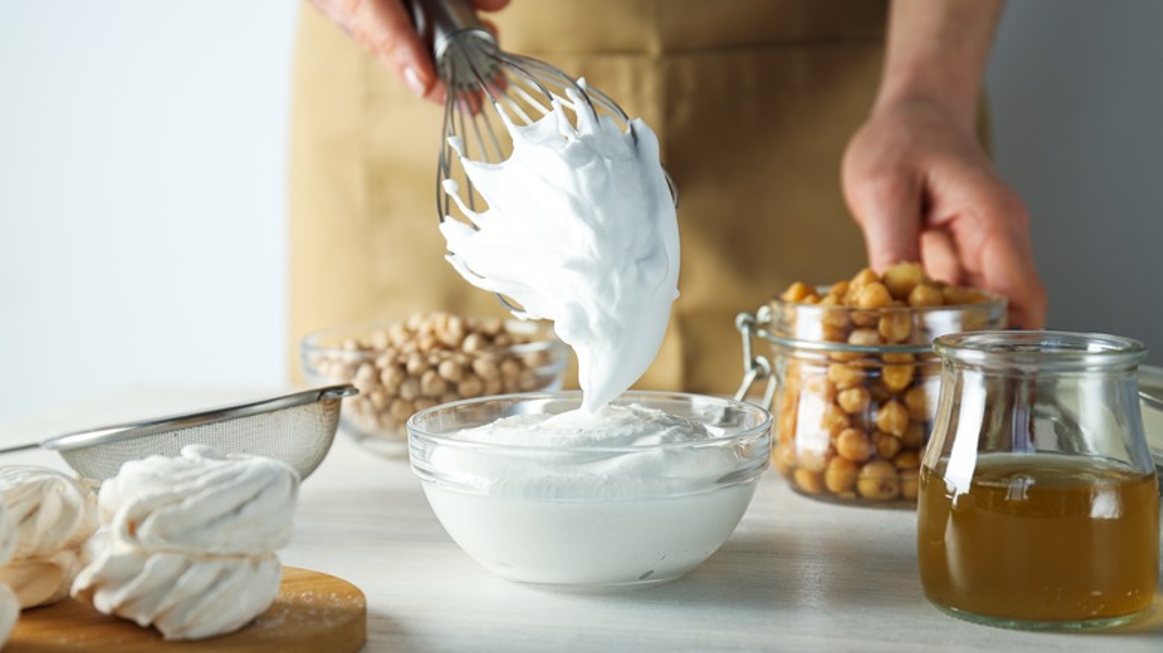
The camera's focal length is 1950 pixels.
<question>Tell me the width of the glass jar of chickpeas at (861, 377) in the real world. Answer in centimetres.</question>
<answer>11.0 cm, roughly.</answer>
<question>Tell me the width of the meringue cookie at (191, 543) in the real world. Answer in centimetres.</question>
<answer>8.4 cm, roughly.</answer>
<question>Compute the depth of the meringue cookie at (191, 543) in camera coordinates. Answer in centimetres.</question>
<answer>I'd estimate 65.0 cm.</answer>
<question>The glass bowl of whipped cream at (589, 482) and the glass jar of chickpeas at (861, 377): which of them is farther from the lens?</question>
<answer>The farther one is the glass jar of chickpeas.</answer>
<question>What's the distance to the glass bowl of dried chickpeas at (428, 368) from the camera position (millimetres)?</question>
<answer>It's 950 mm away.</answer>
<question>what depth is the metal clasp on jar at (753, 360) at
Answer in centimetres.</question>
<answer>That's 92.8 cm.</answer>
